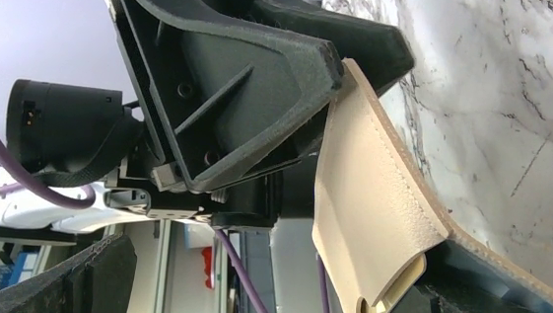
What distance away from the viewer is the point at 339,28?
0.133m

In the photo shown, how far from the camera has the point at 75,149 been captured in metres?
0.234

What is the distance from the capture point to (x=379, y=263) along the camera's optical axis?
11.3 cm

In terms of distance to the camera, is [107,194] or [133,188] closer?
[133,188]

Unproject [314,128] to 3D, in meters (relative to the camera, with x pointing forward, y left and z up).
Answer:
(0.159, -0.014, 0.010)

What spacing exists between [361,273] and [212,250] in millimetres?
2413

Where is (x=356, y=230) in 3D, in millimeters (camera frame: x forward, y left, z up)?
(124, -23, -22)

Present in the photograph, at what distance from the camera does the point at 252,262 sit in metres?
2.287

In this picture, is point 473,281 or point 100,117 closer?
point 473,281

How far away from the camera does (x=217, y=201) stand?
0.354 metres

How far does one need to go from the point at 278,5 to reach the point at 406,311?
114 millimetres

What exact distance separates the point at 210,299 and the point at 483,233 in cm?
227.5

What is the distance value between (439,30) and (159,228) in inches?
97.33

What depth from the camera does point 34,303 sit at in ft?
0.269

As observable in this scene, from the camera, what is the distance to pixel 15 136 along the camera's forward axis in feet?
0.730

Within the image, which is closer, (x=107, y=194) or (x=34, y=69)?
(x=107, y=194)

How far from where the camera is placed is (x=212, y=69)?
0.158 metres

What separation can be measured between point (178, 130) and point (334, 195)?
0.065 metres

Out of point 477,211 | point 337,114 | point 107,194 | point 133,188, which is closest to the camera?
point 337,114

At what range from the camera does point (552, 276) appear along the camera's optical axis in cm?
15.6

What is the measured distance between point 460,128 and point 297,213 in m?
0.203

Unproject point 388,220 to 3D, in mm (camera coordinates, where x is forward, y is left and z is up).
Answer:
(105, -27, -16)

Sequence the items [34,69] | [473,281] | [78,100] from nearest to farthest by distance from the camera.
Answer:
[473,281] < [78,100] < [34,69]
